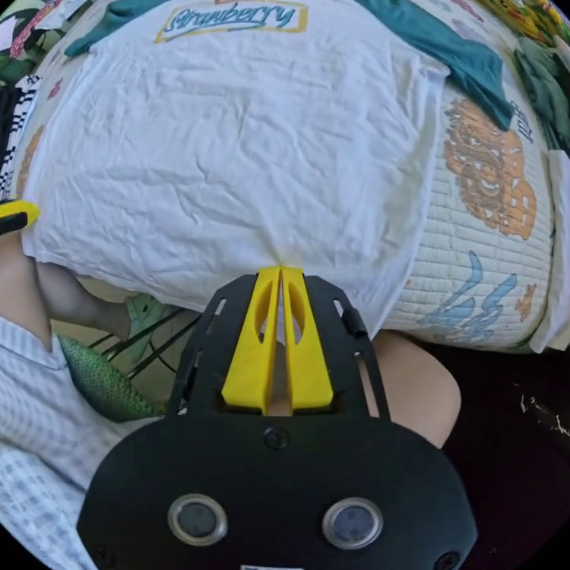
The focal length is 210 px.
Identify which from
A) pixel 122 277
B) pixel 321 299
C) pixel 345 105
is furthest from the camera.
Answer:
pixel 122 277

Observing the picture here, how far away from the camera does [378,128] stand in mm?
156

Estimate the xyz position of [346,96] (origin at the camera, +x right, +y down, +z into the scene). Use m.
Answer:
(0.061, -0.178, 0.151)

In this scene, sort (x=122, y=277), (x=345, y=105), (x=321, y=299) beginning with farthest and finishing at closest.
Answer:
1. (x=122, y=277)
2. (x=345, y=105)
3. (x=321, y=299)

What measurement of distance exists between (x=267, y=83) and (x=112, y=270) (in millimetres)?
268

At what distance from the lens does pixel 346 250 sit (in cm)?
17.5

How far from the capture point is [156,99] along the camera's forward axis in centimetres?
15.1

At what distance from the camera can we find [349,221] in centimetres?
17.1

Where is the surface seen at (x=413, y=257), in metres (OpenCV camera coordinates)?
(0.115, -0.024, 0.171)

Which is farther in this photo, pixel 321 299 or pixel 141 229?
pixel 141 229

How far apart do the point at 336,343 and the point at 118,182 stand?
0.255m

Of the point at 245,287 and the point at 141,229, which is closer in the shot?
the point at 245,287

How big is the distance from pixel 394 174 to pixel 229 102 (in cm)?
16.9

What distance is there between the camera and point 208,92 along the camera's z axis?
0.493 ft

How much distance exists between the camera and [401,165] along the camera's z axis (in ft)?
0.533

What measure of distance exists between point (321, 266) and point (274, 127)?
13.1cm

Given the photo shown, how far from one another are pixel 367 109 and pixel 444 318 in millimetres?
224

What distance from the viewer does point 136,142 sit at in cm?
16.1

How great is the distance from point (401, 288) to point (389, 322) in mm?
50

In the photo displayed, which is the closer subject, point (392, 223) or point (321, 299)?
point (321, 299)

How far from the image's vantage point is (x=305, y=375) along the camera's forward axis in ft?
0.219

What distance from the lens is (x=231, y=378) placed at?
65 mm

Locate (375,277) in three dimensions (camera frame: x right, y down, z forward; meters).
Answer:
(0.079, -0.006, 0.178)
